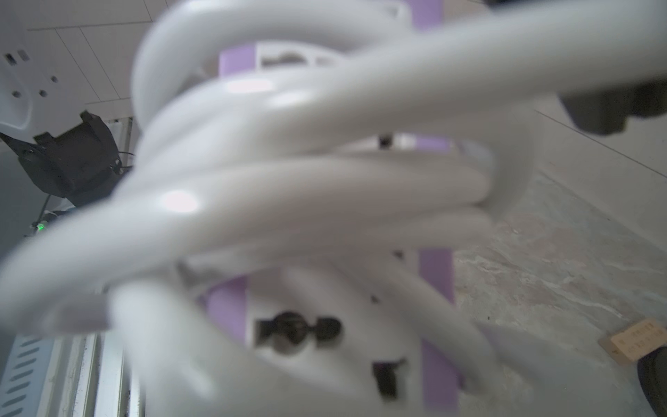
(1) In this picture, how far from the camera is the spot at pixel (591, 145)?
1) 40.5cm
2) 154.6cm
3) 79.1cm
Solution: 1
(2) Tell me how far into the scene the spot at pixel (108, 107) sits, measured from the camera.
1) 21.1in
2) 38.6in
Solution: 1
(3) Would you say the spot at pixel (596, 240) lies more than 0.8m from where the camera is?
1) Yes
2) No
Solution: 2
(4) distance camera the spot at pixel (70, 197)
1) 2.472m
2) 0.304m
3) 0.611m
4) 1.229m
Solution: 2
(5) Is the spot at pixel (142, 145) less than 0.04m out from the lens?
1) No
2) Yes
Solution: 1
